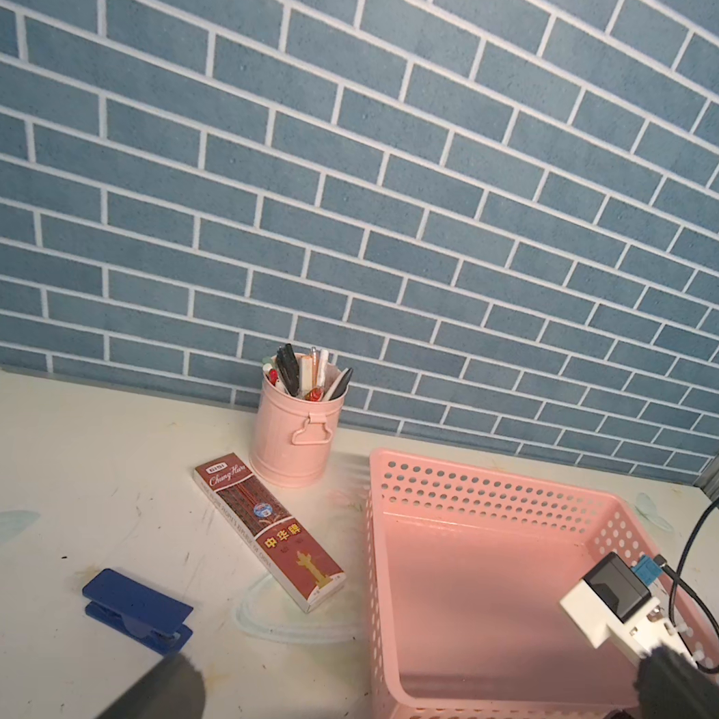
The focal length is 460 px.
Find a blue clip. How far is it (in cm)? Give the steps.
Position in the image: (128, 607)
Edges: (83, 587), (190, 636)
Apparent size = sqrt((190 - 83)^2 + (636 - 587)^2) = 118 px
True size: about 8.6 cm
Depth = focal length * true size / apparent size = 460 * 8.6 / 118 = 33.5 cm
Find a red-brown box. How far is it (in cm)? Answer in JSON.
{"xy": [311, 576], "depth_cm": 42.8}
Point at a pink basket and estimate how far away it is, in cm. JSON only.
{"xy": [489, 672], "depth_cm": 42.1}
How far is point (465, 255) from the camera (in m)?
0.589
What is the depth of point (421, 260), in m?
0.583
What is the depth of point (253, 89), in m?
0.463
